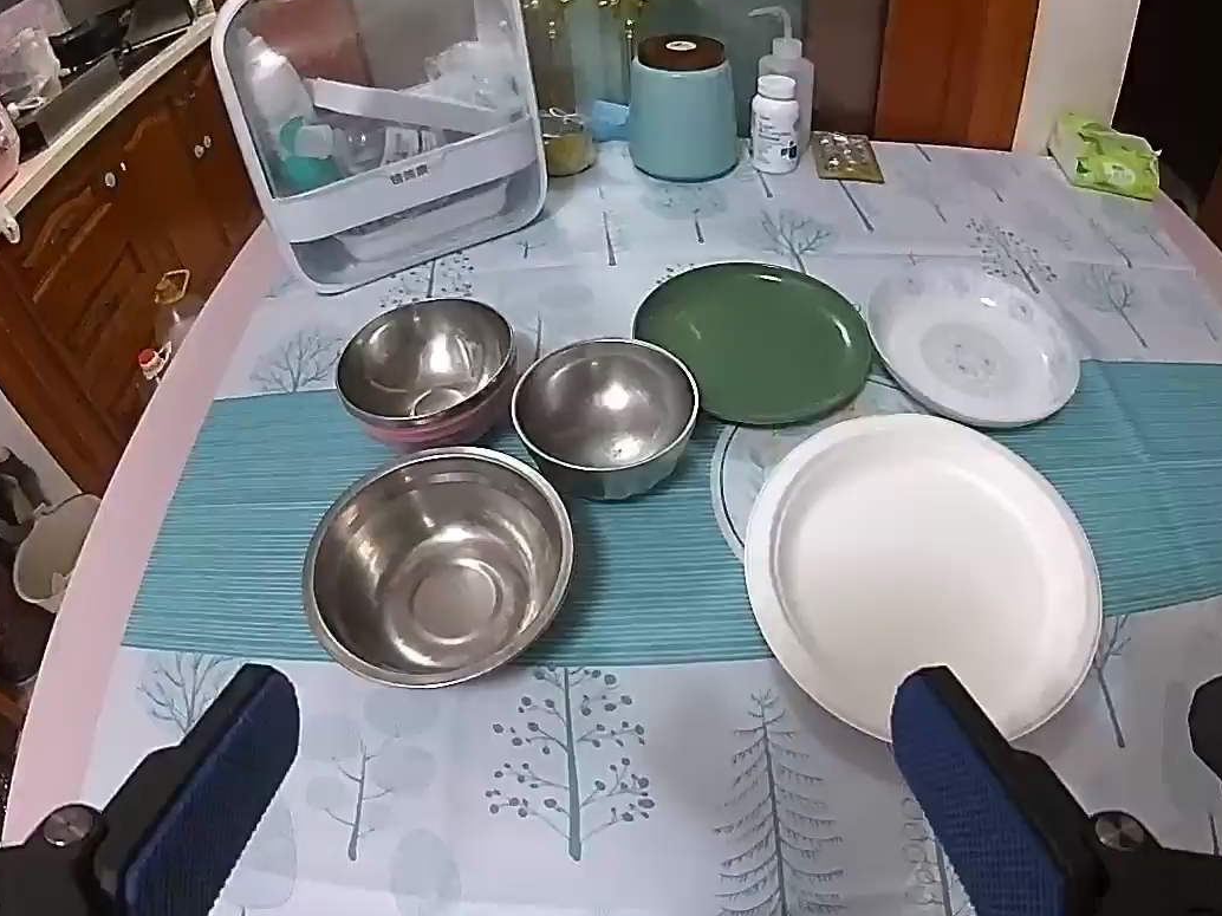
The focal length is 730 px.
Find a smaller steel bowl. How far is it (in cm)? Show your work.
Location: (605, 414)
Edge pixels: (511, 419), (697, 419)
Span in the image = 697 - 511 = 186 px
Real span ≈ 11.1 cm
Depth = focal length × real span / span in the image = 730 × 11.1 / 186 = 43.6 cm
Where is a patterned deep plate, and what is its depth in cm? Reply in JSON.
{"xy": [977, 361], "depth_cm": 50.1}
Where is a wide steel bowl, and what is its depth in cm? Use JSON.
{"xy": [440, 567], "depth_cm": 42.6}
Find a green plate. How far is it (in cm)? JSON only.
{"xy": [753, 343], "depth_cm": 52.0}
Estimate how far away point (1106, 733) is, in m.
0.315
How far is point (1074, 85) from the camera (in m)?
0.653
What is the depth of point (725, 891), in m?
0.300
